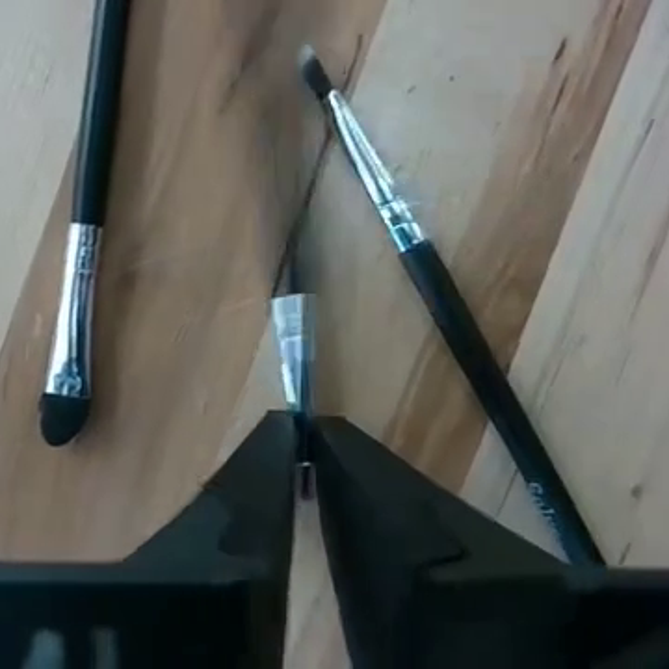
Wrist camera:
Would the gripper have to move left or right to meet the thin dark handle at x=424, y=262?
right
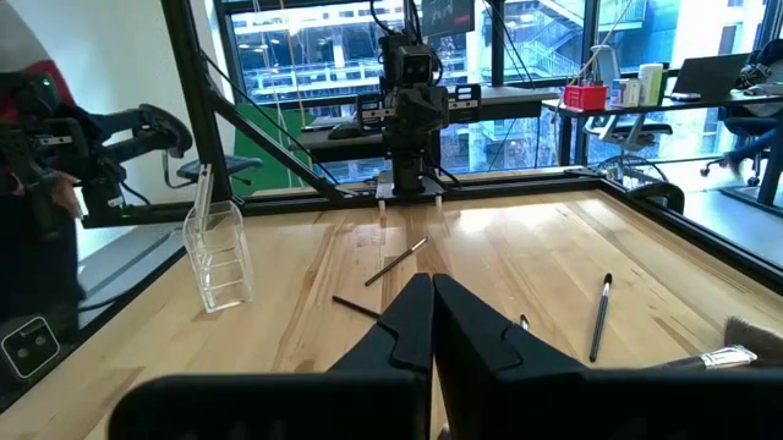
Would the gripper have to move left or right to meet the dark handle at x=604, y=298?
right
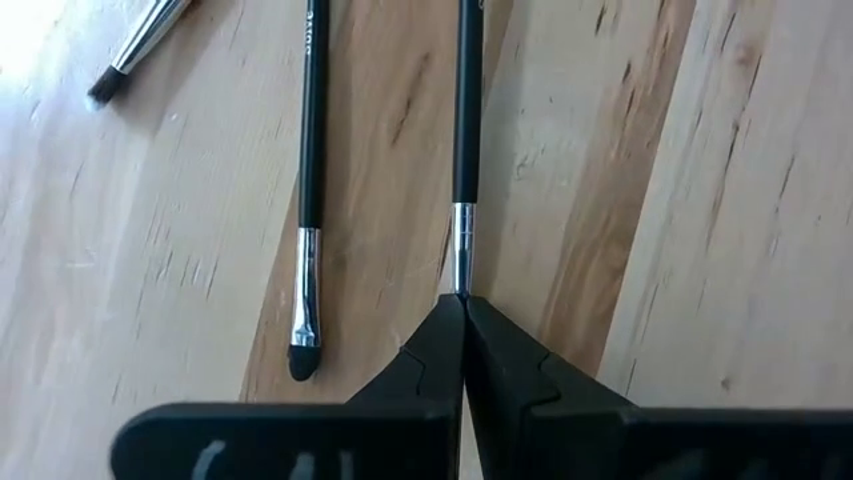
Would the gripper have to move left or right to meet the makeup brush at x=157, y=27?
left
